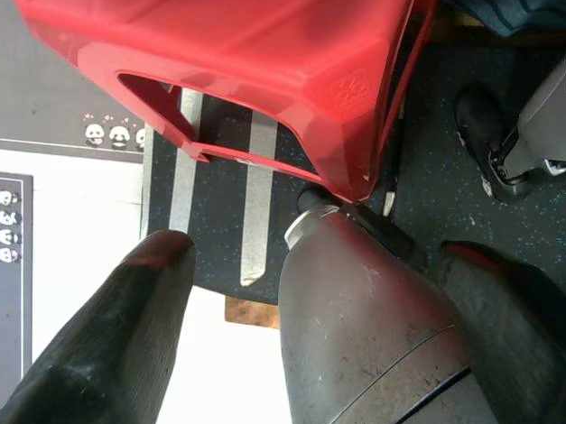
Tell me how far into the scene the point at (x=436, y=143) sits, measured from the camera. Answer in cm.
59.7 cm
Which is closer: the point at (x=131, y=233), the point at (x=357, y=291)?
the point at (x=357, y=291)
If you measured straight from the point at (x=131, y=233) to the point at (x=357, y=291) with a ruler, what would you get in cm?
72.2 cm
